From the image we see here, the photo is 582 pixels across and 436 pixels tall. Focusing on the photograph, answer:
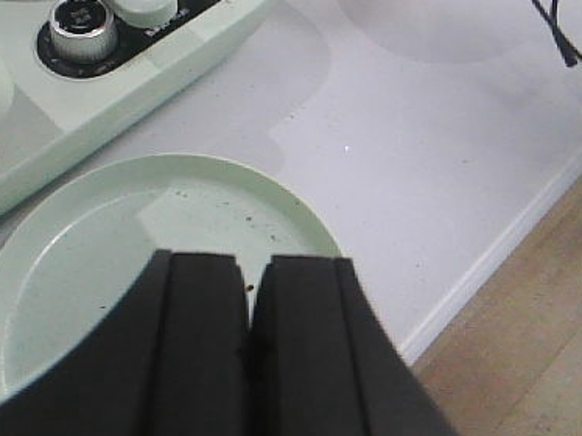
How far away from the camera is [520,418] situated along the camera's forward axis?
1190mm

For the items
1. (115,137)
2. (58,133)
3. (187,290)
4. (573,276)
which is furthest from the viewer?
(573,276)

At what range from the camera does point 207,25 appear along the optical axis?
0.417 metres

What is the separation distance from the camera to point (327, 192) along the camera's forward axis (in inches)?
17.42

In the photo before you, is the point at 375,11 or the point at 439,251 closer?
the point at 439,251

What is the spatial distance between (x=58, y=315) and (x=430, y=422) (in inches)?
13.05

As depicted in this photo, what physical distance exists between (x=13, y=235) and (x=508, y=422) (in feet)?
3.174

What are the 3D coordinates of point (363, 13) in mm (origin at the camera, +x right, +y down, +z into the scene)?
(50, -139, 513)

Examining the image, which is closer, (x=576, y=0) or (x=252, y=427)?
(x=252, y=427)

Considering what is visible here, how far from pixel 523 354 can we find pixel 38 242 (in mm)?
994

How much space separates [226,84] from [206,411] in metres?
0.405

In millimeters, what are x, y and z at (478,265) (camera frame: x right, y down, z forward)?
(102, 25, 430)

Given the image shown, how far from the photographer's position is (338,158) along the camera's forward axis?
454mm

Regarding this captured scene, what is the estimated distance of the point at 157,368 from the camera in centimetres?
8.8

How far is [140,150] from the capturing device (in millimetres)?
442

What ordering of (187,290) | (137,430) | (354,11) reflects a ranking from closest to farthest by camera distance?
(137,430)
(187,290)
(354,11)

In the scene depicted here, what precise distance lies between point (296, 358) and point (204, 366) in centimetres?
1.0

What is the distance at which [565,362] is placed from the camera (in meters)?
1.238

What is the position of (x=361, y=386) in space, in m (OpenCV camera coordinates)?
(0.008, 0.018, 0.086)

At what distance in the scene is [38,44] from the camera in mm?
396

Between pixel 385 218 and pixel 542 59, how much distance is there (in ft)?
0.556

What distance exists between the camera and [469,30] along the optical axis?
0.515 meters

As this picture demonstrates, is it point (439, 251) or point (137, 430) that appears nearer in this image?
point (137, 430)
